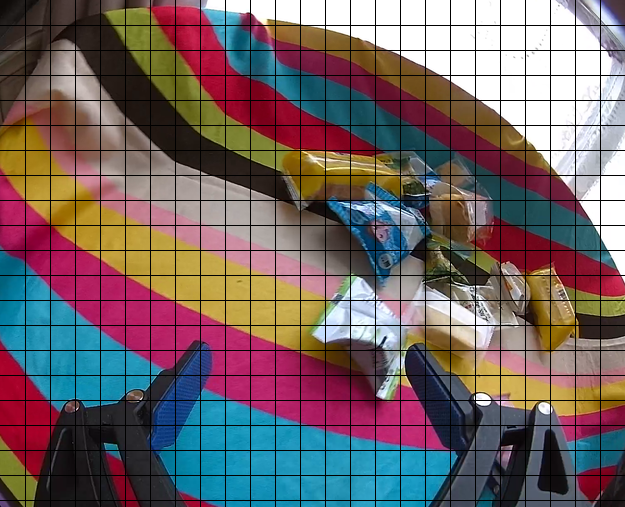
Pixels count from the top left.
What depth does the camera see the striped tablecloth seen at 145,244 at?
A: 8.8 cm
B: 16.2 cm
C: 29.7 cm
B
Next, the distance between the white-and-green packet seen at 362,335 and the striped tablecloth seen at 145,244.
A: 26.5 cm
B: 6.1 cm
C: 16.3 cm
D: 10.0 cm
C
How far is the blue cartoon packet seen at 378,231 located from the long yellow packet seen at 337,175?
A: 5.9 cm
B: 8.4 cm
A
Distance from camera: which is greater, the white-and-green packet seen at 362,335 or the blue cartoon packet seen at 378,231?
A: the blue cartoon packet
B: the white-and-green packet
A
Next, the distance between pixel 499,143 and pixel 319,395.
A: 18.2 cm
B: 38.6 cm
B
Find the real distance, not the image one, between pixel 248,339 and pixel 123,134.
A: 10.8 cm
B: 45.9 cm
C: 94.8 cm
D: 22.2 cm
D
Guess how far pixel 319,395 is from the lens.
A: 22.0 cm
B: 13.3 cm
B
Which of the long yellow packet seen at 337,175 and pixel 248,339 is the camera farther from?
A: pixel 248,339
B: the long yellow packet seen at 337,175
B
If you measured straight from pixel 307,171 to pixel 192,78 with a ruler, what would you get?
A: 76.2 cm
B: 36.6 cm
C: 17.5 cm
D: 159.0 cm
C
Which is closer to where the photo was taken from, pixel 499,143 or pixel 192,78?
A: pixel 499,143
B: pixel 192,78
B
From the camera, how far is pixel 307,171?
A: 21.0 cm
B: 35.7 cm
A
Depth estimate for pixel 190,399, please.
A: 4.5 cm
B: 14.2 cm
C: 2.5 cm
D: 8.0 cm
D
